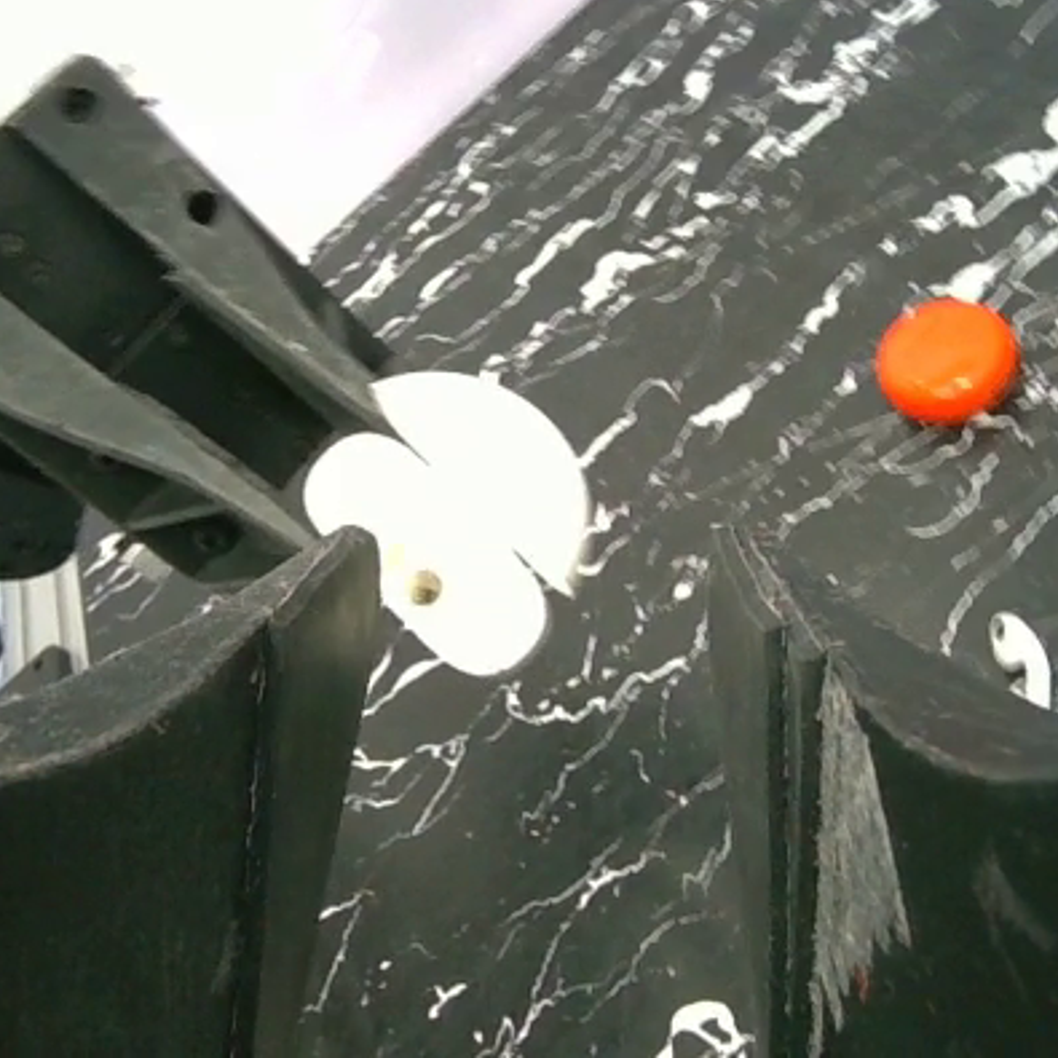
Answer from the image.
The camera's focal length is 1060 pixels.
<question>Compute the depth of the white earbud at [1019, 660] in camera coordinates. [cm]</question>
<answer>31.8 centimetres</answer>
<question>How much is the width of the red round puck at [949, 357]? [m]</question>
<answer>0.051 metres</answer>
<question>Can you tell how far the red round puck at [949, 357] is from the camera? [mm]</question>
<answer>374 millimetres</answer>
